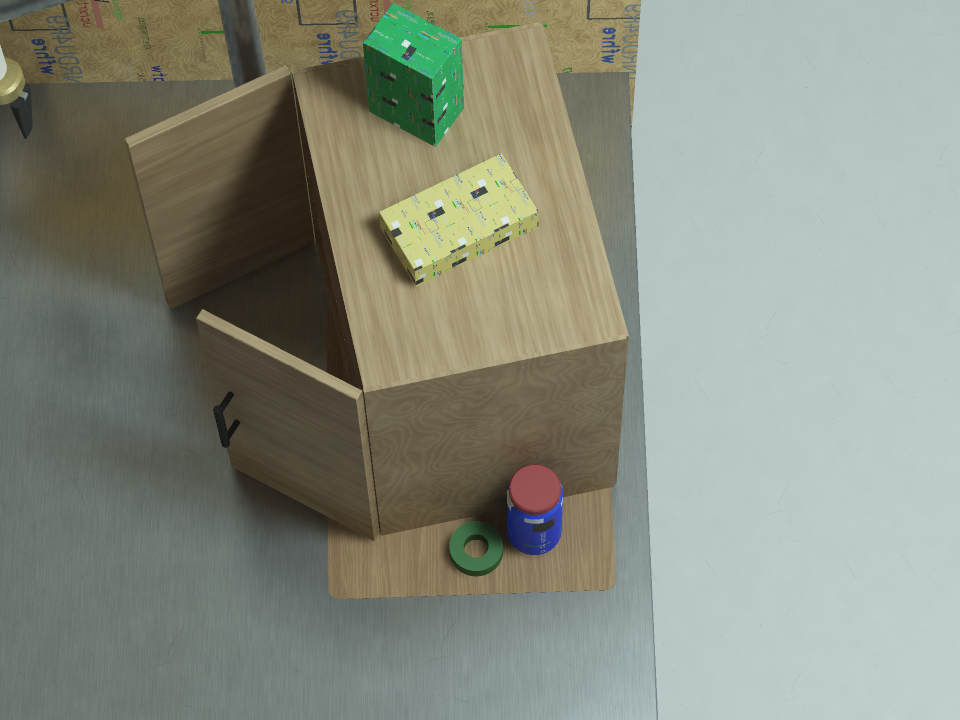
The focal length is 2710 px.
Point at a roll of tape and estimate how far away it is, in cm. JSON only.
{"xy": [469, 535], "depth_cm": 345.9}
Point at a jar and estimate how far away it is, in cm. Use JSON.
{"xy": [534, 509], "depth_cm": 333.7}
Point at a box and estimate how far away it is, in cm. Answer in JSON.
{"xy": [414, 74], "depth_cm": 310.5}
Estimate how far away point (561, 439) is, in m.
3.333
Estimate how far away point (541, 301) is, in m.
3.138
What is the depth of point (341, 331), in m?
3.602
